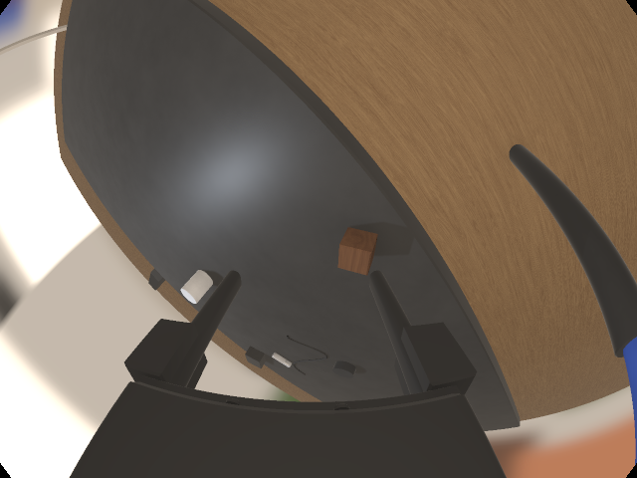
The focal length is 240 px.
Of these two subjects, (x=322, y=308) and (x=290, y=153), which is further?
(x=322, y=308)

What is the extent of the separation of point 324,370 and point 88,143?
2.497 ft

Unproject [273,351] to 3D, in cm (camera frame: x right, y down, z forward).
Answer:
(-10.8, 26.6, 52.7)

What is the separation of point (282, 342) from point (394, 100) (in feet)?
2.935

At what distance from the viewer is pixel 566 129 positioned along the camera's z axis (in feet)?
1.705

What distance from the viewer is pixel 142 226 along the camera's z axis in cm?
42.4

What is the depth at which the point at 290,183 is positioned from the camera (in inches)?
8.67

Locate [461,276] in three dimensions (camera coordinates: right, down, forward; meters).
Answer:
(0.779, 0.204, 1.154)

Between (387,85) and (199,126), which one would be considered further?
(387,85)

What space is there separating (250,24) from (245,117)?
3.433ft

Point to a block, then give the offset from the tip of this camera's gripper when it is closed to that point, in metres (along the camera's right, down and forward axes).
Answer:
(356, 250), offset (0.042, -0.021, 0.028)

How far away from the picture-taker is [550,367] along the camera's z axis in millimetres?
1259

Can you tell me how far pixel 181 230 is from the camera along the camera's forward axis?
0.356m

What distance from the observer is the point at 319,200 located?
0.720 feet

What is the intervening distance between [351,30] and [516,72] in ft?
2.088

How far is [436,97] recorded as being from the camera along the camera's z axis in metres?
0.722

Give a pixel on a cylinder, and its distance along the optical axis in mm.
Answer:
[197, 286], 386 mm

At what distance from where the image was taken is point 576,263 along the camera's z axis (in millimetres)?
769

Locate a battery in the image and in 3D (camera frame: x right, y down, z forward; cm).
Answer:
(282, 359), at (-8.6, 28.6, 52.0)
